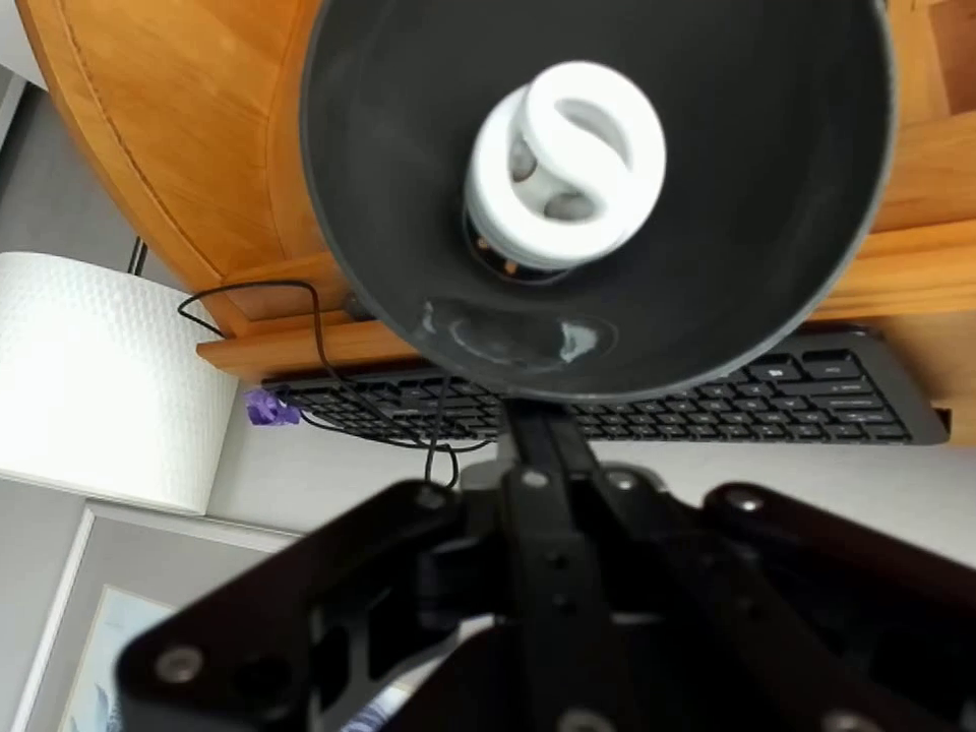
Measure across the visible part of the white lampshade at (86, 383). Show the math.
Real size ≈ 23.4 cm
Edge pixels: (61, 488), (114, 270)
Size in pixels = sqrt((114 - 61)^2 + (488 - 270)^2) = 224 px
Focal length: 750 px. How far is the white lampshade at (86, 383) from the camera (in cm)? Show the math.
Distance = focal length * real size / size in pixels = 750 * 23.4 / 224 = 78.3 cm
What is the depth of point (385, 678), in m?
0.11
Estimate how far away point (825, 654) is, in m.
0.08
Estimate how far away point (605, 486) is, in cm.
12.6
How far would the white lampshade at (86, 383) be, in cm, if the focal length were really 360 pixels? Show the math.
Distance = focal length * real size / size in pixels = 360 * 23.4 / 224 = 37.6 cm
